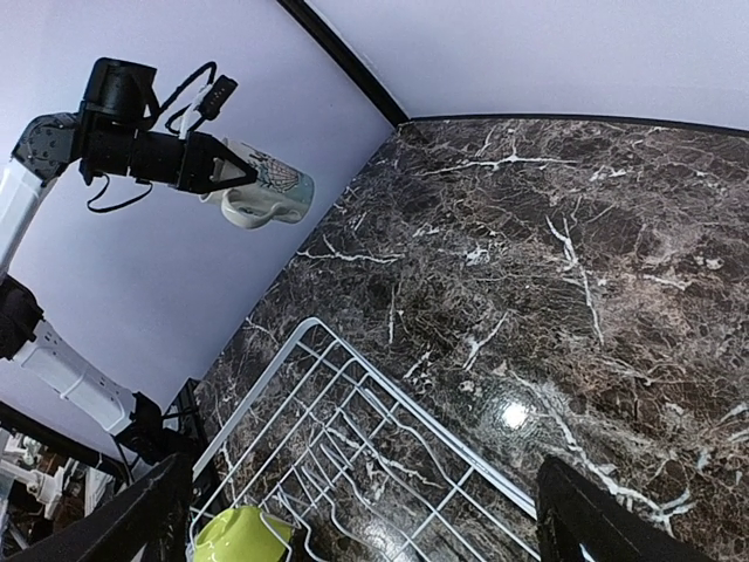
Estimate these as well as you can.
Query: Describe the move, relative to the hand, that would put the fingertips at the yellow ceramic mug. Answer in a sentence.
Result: Using the gripper's own axes, the move from the fingertips to the yellow ceramic mug is 4.5 in left, 9.7 in down and 4.3 in forward.
